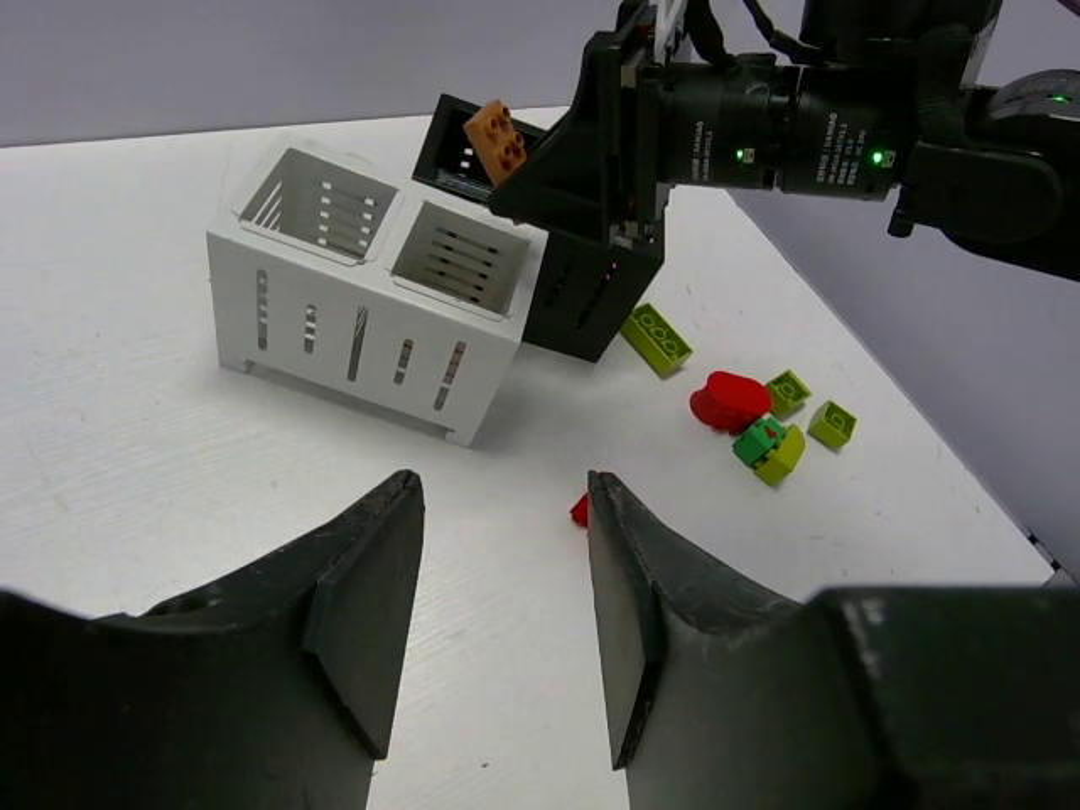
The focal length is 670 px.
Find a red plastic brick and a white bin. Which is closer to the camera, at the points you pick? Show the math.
Red plastic brick: pixel (733, 400), depth ≈ 56.6 cm
White bin: pixel (361, 282), depth ≈ 38.2 cm
Depths: 38.2 < 56.6
Closer to the camera: white bin
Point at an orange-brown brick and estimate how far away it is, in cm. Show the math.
Pixel: (496, 142)
Opposite edges: (481, 111), (511, 171)
Size in pixels = sqrt((511 - 481)^2 + (171 - 111)^2) = 67 px
Real size ≈ 3.6 cm
Depth = focal length * real size / size in pixels = 670 * 3.6 / 67 = 36.0 cm
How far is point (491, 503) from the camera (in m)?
0.480
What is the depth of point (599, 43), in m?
0.288
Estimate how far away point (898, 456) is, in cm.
64.2
